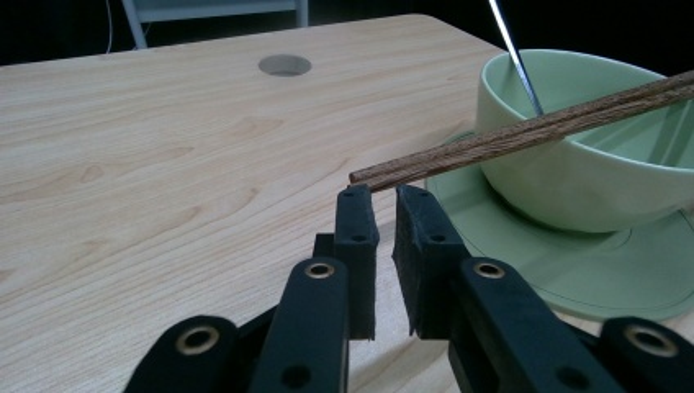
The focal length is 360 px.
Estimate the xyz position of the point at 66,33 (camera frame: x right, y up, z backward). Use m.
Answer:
(-1.192, 0.694, -1.501)

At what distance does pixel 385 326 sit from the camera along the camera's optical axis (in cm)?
15.4

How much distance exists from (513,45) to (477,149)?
0.365 feet

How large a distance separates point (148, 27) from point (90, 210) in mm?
1836

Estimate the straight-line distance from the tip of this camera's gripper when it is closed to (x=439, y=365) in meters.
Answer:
0.075

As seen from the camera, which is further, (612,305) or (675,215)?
(675,215)

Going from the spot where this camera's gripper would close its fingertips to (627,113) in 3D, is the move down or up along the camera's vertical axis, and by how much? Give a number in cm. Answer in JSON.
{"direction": "up", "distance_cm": 4.2}

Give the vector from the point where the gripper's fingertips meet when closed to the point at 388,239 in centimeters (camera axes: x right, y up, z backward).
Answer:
(1.2, -1.7, -7.5)

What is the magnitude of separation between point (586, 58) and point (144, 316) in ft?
0.914

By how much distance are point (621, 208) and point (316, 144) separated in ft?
0.569

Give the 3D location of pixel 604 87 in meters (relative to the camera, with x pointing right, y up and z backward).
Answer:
(0.161, 0.067, -0.218)

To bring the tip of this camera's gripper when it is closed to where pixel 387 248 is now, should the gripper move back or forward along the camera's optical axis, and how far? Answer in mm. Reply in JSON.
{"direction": "forward", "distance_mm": 72}

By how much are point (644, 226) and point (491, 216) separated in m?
0.090

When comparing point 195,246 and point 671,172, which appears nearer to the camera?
point 671,172

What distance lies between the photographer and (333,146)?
9.72 inches

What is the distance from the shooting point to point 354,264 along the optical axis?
0.250 ft

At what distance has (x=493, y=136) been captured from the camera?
0.463 feet

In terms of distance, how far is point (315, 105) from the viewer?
286 millimetres

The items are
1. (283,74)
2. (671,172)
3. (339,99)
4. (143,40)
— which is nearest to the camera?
(671,172)

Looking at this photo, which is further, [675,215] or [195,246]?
[675,215]

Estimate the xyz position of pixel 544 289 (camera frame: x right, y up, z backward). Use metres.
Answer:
(0.095, -0.044, -0.168)

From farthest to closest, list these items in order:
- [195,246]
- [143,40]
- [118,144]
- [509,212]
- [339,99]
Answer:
[143,40] > [339,99] > [118,144] > [509,212] > [195,246]

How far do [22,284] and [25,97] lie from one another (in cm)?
18.6

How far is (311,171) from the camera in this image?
0.226m

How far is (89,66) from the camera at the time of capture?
30.9 cm

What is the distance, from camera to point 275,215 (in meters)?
0.196

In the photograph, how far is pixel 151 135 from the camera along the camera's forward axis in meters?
0.241
